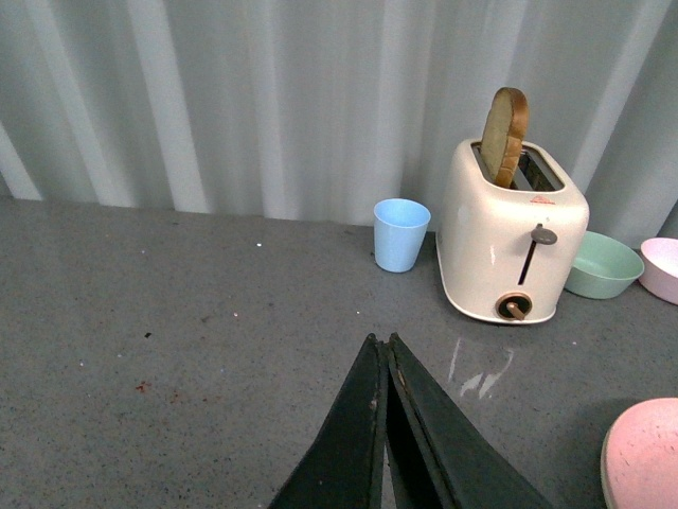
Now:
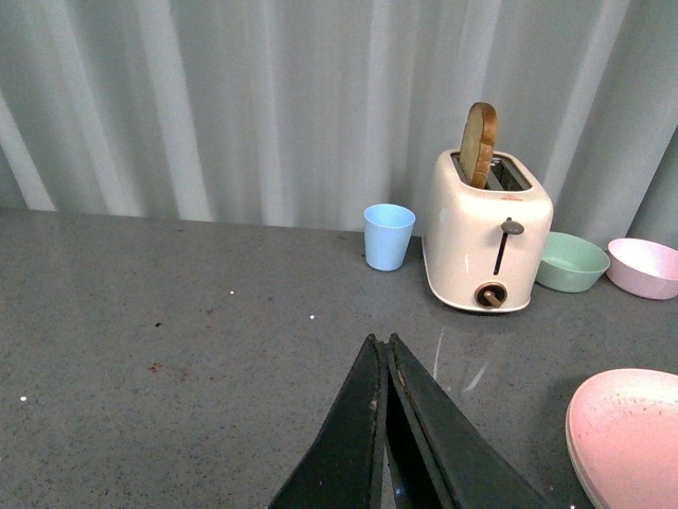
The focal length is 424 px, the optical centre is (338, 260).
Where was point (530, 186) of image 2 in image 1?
[562, 184]
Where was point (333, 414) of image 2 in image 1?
on the gripper
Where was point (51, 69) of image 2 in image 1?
[28, 45]
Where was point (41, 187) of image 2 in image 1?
[26, 175]
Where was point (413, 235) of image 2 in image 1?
[427, 232]
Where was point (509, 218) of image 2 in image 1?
[539, 225]
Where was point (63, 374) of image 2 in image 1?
[41, 394]
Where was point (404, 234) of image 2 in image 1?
[417, 234]
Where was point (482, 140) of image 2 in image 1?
[510, 132]
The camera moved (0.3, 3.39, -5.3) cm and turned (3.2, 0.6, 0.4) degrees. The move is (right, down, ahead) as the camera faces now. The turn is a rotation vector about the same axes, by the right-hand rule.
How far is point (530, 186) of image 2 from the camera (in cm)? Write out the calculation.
Match in image 1: (562, 184)
Lens distortion: small
With the camera's turn undone = (562, 184) rotated by (-3.2, -0.6, -0.4) degrees = (554, 207)
Disparity in x = 554 - 530 = 24 px
Pixels from centre = 554 - 338 = 216 px
Depth = (focal length × move right - pixels from centre × move ahead) / disparity = (424 × 0.3 - 216 × (-5.3)) / 24 = (127.2 - (-1144.8)) / 24 = 1272 / 24 = 53.0 cm
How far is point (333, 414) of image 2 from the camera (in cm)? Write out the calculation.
Match in image 1: it moves with the camera, so can't triangulate
Depth ≈ 7.1 cm
